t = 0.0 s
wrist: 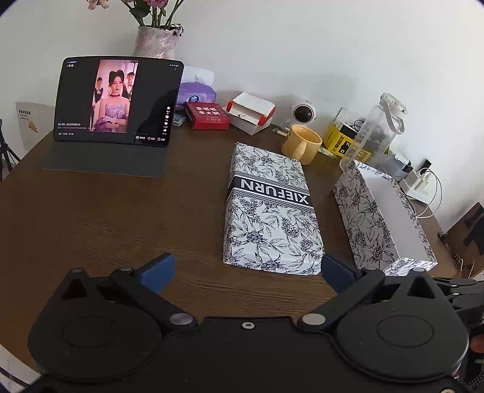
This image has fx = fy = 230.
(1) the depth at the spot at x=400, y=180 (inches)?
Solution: The distance between the lens and the spot at x=400, y=180 is 30.1 inches.
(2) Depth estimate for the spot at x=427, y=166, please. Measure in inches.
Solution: The camera sees the spot at x=427, y=166 at a depth of 30.2 inches.
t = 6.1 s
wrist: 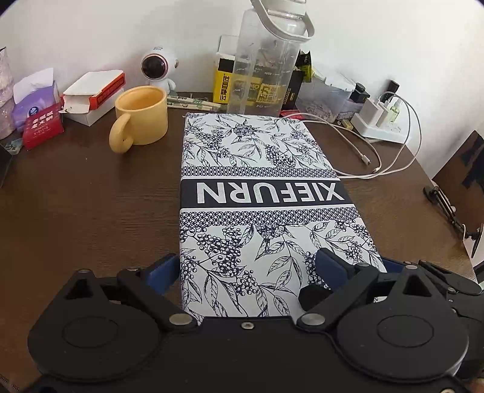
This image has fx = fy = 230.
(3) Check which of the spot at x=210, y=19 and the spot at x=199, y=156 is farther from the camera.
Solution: Of the spot at x=210, y=19 and the spot at x=199, y=156, the camera is farther from the spot at x=210, y=19.
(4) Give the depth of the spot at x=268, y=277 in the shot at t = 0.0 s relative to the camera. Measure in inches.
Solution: The picture puts the spot at x=268, y=277 in the shot at t = 0.0 s at a depth of 12.5 inches.
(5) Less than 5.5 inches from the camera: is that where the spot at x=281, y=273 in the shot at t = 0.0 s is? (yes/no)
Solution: no
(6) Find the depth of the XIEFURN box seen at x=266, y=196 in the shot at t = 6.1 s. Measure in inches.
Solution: The depth of the XIEFURN box seen at x=266, y=196 in the shot at t = 6.1 s is 7.3 inches.
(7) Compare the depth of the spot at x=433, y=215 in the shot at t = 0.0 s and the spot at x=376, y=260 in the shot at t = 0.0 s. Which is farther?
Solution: As for the spot at x=433, y=215 in the shot at t = 0.0 s and the spot at x=376, y=260 in the shot at t = 0.0 s, the farther away is the spot at x=433, y=215 in the shot at t = 0.0 s.
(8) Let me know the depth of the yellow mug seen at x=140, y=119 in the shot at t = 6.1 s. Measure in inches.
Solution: The yellow mug seen at x=140, y=119 in the shot at t = 6.1 s appears at a camera distance of 12.1 inches.
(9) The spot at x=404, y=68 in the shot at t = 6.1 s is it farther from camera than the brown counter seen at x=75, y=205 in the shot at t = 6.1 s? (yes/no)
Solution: yes
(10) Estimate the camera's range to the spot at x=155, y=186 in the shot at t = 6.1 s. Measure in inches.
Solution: Along the camera's viewing axis, the spot at x=155, y=186 in the shot at t = 6.1 s is 12.1 inches out.
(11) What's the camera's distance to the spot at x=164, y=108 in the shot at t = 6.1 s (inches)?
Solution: The spot at x=164, y=108 in the shot at t = 6.1 s is at a depth of 13.2 inches.
